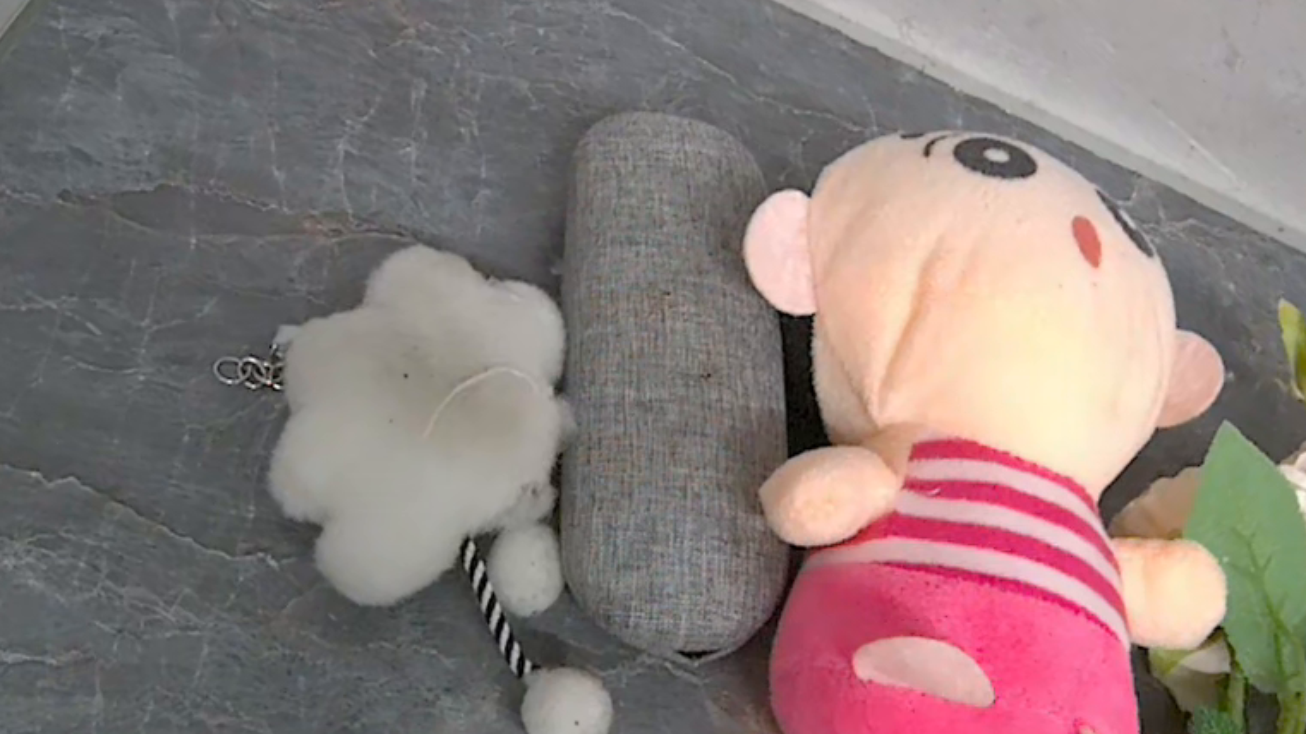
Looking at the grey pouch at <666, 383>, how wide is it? 6.0 centimeters
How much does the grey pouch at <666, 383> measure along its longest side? 15.7 centimeters
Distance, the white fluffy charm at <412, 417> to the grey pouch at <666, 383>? 6.8 centimeters
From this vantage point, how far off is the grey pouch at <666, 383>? 30.5 centimeters
